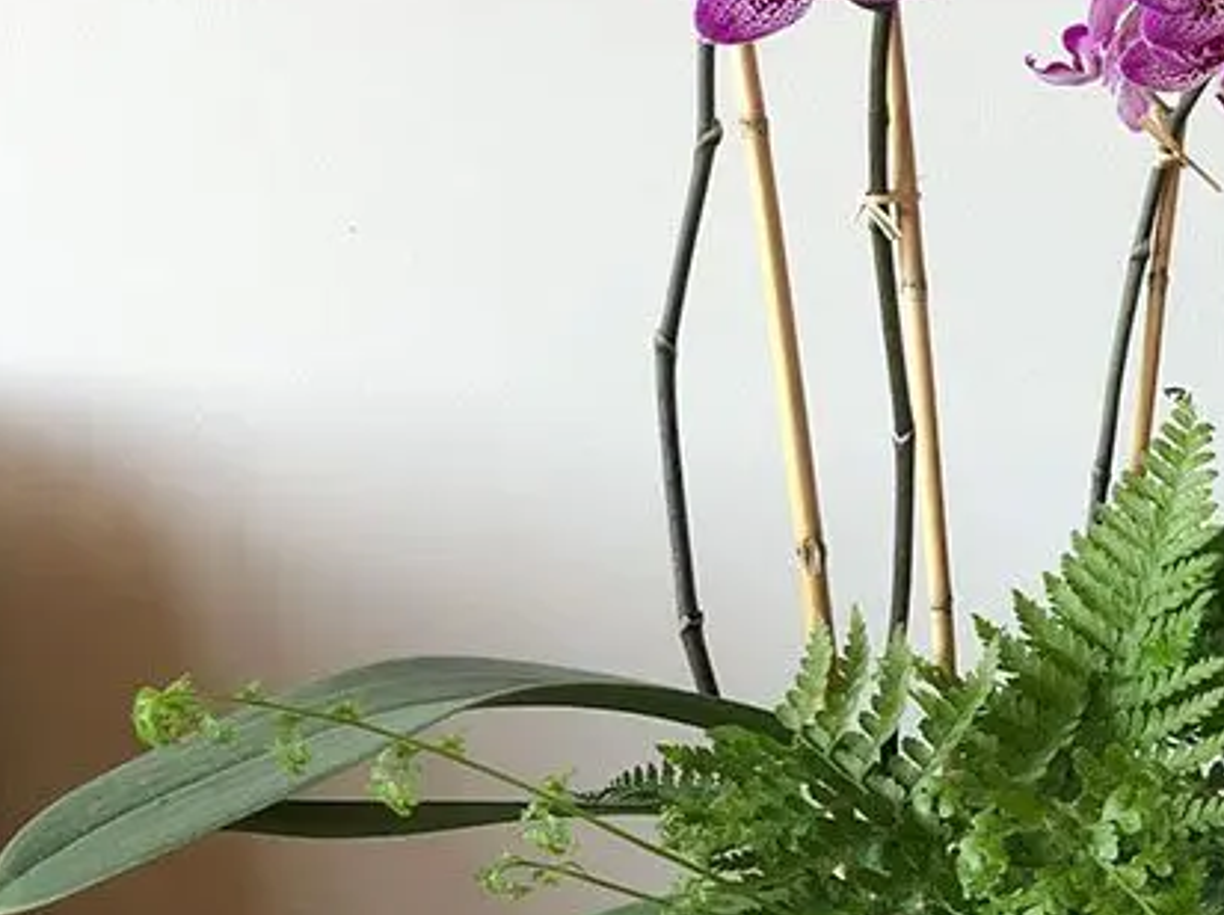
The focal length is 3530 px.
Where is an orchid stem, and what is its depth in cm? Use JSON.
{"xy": [893, 327], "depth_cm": 100.1}
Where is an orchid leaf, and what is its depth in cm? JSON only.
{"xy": [277, 774], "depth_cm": 90.9}
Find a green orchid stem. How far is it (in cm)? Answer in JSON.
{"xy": [692, 211], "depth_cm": 103.8}
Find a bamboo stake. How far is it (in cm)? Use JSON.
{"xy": [757, 149], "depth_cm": 105.4}
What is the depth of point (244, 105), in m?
1.19
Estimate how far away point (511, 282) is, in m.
1.21
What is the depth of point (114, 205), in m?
1.21
